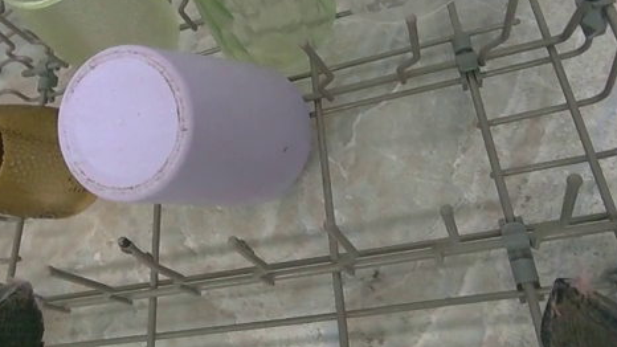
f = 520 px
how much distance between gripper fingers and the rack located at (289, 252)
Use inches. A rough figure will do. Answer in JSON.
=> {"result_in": 9}
